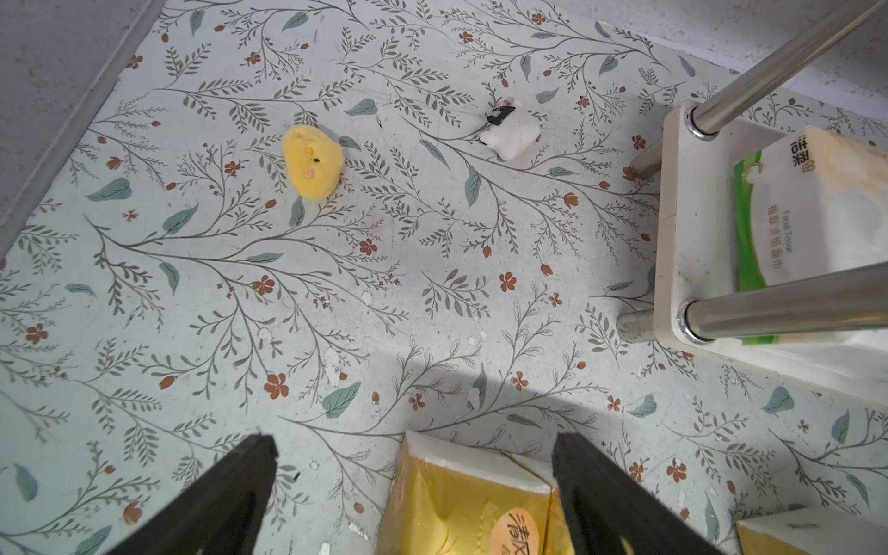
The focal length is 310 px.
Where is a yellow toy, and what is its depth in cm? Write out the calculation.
Pixel: (312, 153)
Opposite edges: (304, 126), (326, 197)
Size in pixels = √((326 - 304)² + (197 - 126)²) = 74 px
Actual size ≈ 5.9 cm
Distance from the camera = focal length × actual size / size in pixels = 310 × 5.9 / 74 = 24.7 cm
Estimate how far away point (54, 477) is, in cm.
21.1
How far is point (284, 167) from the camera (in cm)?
27.8
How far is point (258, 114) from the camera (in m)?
0.288
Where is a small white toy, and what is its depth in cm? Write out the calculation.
Pixel: (513, 132)
Opposite edges: (493, 149), (527, 110)
Size in pixels = √((527 - 493)² + (149 - 110)²) = 52 px
Actual size ≈ 4.5 cm
Distance from the camera = focal length × actual size / size in pixels = 310 × 4.5 / 52 = 26.8 cm
